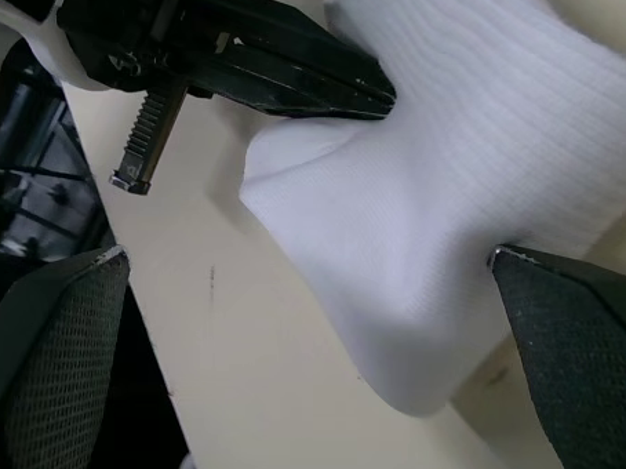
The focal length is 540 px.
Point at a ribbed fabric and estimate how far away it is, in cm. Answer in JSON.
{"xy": [524, 135], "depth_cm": 9.4}
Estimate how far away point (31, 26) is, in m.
0.150
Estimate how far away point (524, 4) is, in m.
0.105
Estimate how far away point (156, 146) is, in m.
0.196
